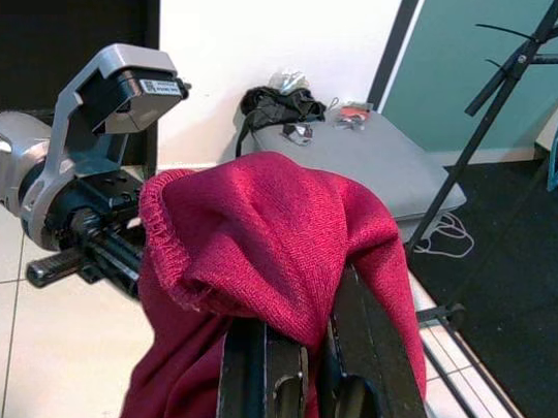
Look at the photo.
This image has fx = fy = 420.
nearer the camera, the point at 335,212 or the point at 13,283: The point at 335,212
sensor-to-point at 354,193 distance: 101 millimetres
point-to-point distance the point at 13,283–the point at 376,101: 1246 millimetres
